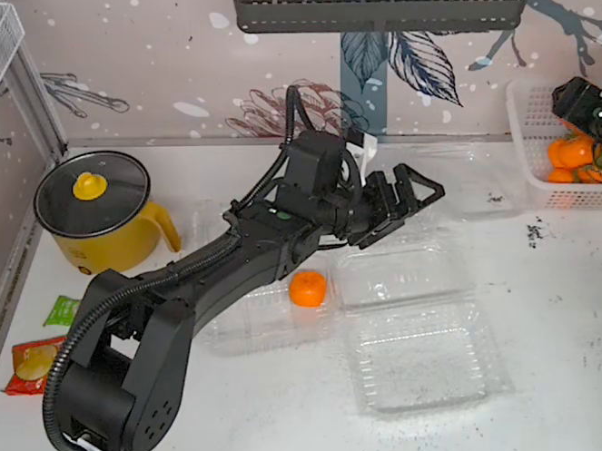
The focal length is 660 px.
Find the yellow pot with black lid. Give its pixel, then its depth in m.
(97, 208), 1.083 m
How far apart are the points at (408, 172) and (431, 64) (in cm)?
42.2
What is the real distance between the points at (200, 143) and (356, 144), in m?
0.49
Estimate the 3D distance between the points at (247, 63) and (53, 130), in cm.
39.9
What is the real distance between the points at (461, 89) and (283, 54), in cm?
33.0
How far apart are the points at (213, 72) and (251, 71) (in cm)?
6.9
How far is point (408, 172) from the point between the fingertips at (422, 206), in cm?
9.6
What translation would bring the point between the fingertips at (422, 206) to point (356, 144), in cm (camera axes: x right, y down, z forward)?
-9.0, -8.1, -2.6
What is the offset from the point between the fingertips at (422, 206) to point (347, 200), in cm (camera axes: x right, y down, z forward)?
-10.4, -0.8, -11.4
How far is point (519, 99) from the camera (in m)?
1.17
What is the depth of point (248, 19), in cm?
93.2
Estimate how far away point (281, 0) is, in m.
0.94
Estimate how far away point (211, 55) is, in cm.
113.6
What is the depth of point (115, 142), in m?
1.26
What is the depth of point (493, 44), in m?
1.14
